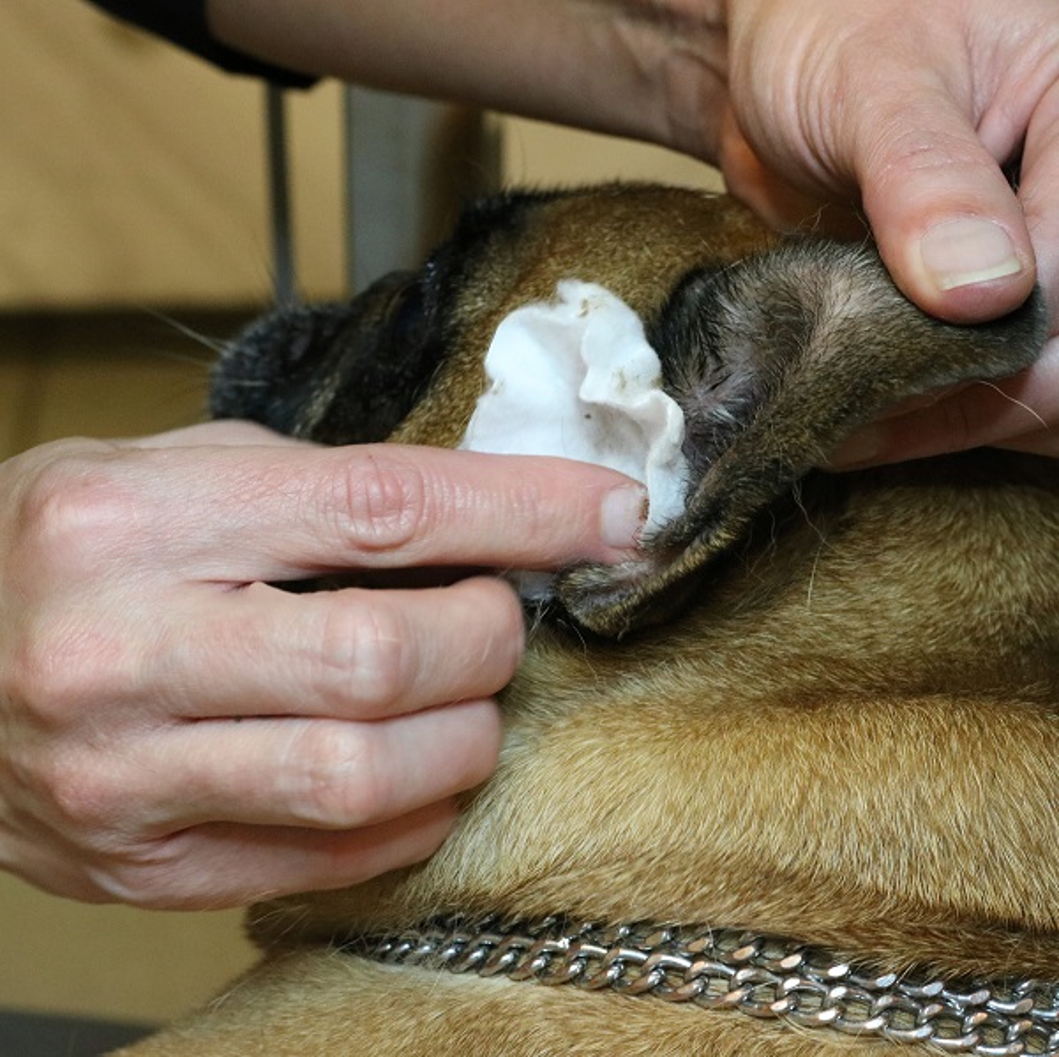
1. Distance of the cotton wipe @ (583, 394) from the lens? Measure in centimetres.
29.4 centimetres
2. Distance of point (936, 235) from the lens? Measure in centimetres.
28.0 centimetres
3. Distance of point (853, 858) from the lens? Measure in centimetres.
29.4 centimetres
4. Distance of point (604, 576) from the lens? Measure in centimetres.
30.4 centimetres
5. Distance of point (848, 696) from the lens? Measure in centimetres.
30.9 centimetres
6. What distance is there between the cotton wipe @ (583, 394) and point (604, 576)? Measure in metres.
0.029 metres
